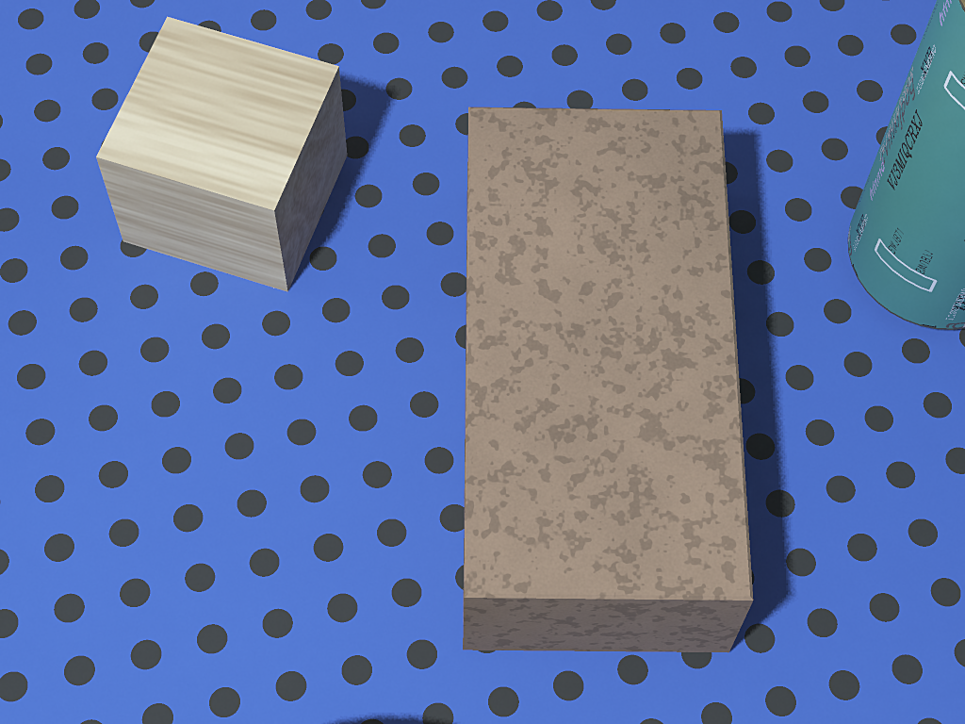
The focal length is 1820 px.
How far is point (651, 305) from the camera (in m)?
0.479
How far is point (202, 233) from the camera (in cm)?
51.5
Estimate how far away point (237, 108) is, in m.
0.503
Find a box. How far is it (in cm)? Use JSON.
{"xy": [601, 385], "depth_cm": 46.9}
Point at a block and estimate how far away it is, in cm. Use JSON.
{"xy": [225, 153], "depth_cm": 49.6}
